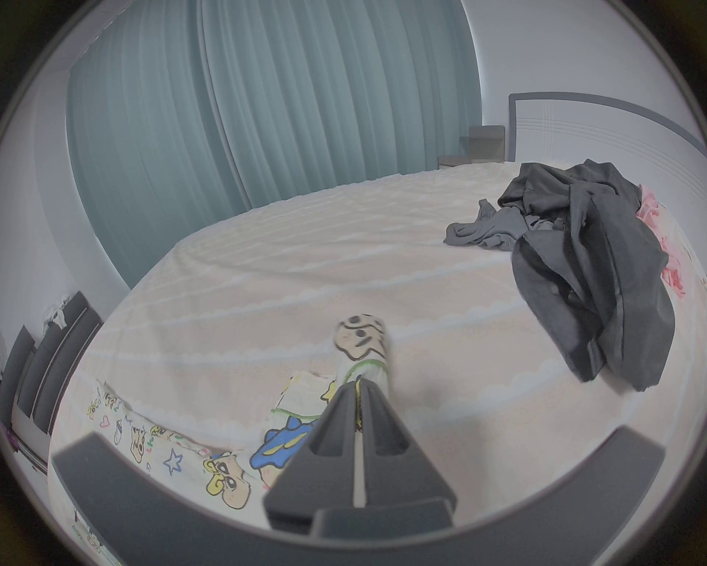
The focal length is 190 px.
Check if the spot at (370, 199) is closer to camera than the spot at (262, 125). Yes or no?
Answer: Yes
Check if the spot at (343, 346) is closer to camera than the spot at (414, 152). Yes or no?
Answer: Yes
What is the distance between the camera and the spot at (374, 140) in mm? Leave out the unit.
Answer: 977
Tell me the distance between the camera and the spot at (224, 218). Measure in mm. Leave out the unit.
Answer: 1107
how far away is the spot at (374, 140) from the spot at (262, 125)
Measure in mm. Leave out the unit.
Answer: 659
What distance is the spot at (307, 187) from the camera at in mm? Leave out the unit.
Answer: 1091
Please estimate how far the spot at (307, 187) lies from the spot at (414, 152). Measure in mm. Leave out the unit.
Answer: 722
